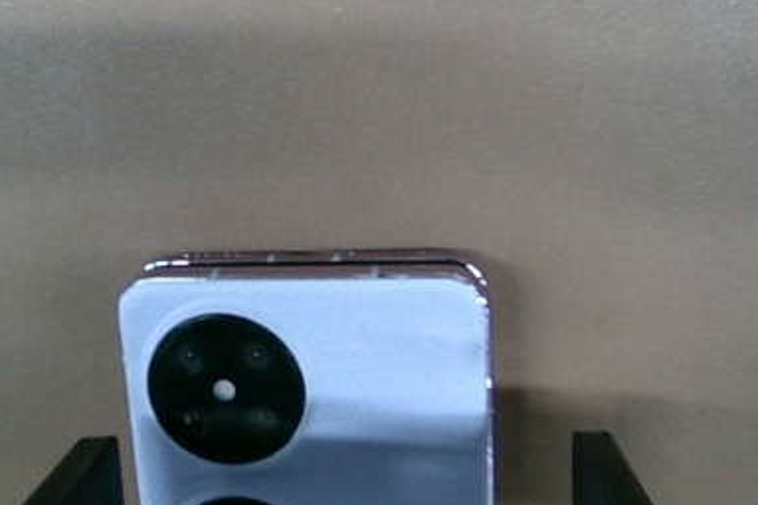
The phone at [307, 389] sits 26 mm from the gripper's fingertips.
